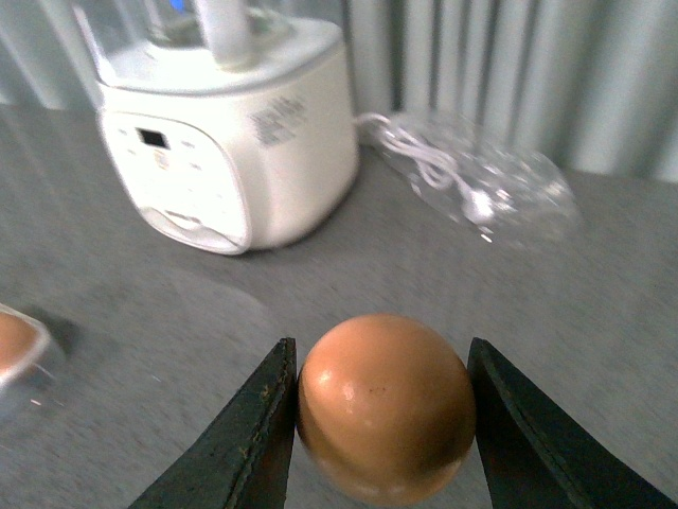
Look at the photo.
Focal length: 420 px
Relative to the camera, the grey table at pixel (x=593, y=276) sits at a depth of 37 cm.
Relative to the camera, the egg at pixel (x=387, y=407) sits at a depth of 8 cm.
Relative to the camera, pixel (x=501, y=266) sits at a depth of 39 cm.
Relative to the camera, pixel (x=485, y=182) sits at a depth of 47 cm.
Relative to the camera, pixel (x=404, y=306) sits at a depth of 37 cm.
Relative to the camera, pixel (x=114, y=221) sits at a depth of 52 cm.
